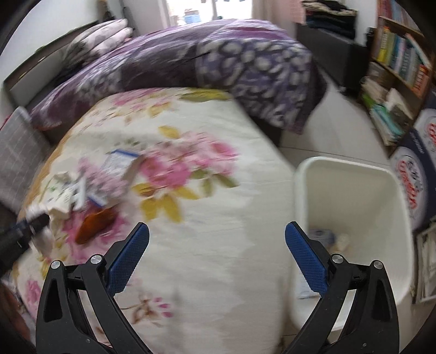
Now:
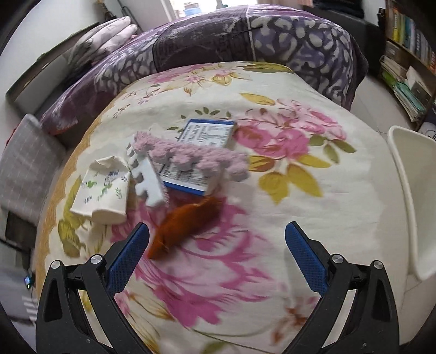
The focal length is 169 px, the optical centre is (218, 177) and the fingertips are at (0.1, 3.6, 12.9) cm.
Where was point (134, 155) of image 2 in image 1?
[79, 172]
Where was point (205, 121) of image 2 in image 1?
[124, 152]
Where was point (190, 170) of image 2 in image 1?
[99, 190]
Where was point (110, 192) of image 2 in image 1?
[62, 196]
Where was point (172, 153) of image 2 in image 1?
[93, 177]
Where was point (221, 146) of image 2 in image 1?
[120, 175]
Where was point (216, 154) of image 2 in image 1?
[112, 182]
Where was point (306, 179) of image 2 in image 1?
[174, 207]
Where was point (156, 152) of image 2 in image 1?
[87, 174]
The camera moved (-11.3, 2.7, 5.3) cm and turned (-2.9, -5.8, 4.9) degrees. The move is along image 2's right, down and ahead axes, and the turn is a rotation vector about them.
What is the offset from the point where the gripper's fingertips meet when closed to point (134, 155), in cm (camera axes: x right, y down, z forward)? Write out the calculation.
In image 1: (79, 172)
Lens distortion: too large to triangulate
Depth ≈ 17.9 cm
Right of the camera ≈ -9.8 cm
Down from the camera ≈ -2.6 cm
Offset = (right, down, depth) - fingertips = (-9.8, -2.6, 17.9) - (0.1, 3.6, 12.9) = (-9.9, -6.2, 5.0) cm
Between the fingers? no
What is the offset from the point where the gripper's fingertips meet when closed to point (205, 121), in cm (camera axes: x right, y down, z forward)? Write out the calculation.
In image 1: (124, 152)
Lens distortion: too large to triangulate
Depth ≈ 18.8 cm
Right of the camera ≈ -1.4 cm
Down from the camera ≈ -6.6 cm
Offset = (right, down, depth) - fingertips = (-1.4, -6.6, 18.8) - (0.1, 3.6, 12.9) = (-1.5, -10.2, 5.9) cm
Between the fingers? no
